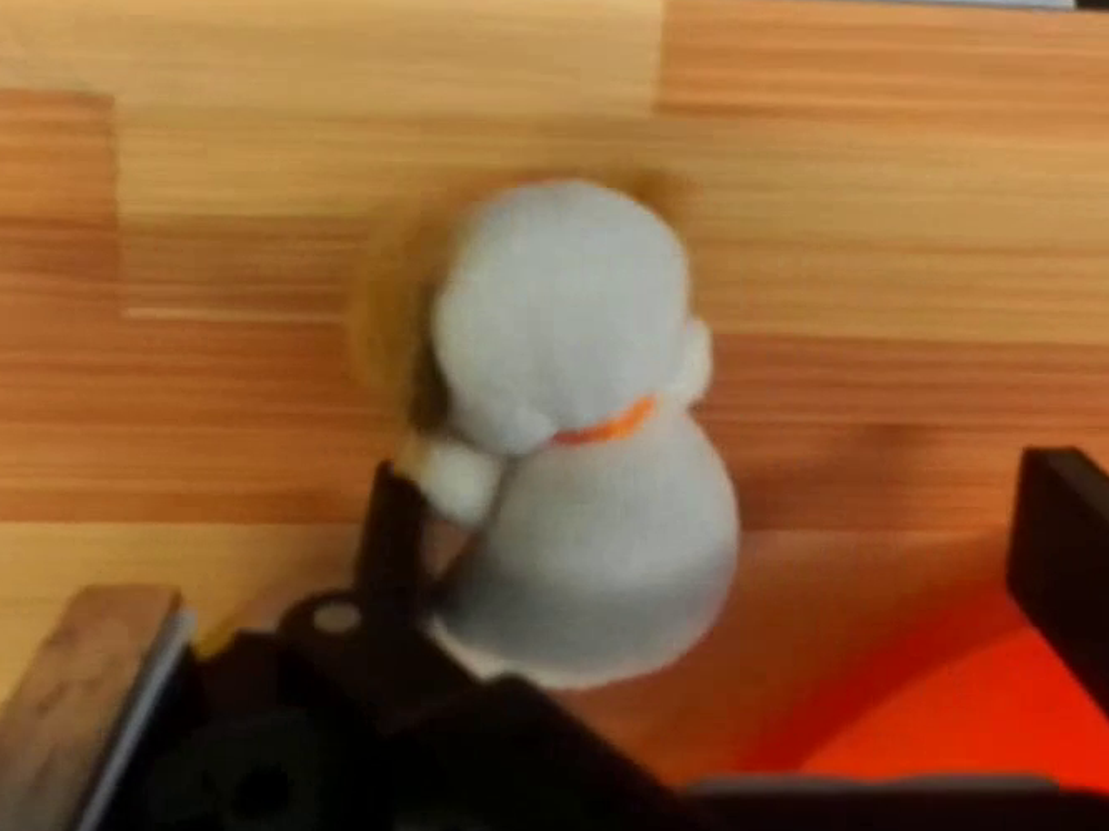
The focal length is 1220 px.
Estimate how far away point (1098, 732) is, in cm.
18.7
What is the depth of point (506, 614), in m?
0.154
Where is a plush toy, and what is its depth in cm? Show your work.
Pixel: (531, 334)
Edge pixels: (495, 195), (621, 679)
Apparent span = sqrt((621 - 495)**2 + (679 - 195)**2) = 500 px
Actual span ~ 6.4 cm
Distance = focal length * actual span / apparent span = 1220 * 6.4 / 500 = 15.6 cm
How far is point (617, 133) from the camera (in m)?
0.161
